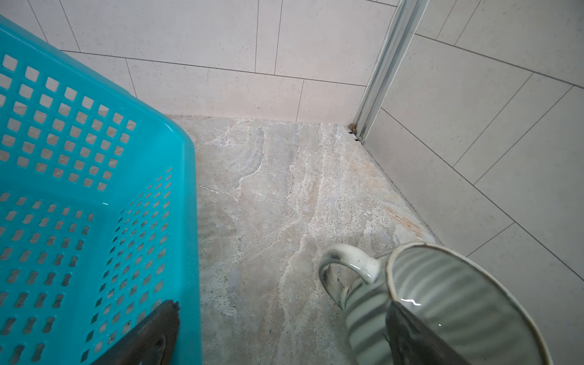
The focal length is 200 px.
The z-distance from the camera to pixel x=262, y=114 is 436 millimetres.
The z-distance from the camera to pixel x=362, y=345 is 128 millimetres.
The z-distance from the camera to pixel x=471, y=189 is 270 millimetres.
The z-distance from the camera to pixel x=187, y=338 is 85 millimetres.
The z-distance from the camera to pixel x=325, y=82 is 422 millimetres.
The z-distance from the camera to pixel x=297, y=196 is 274 millimetres.
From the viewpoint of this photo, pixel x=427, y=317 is 168 millimetres away.
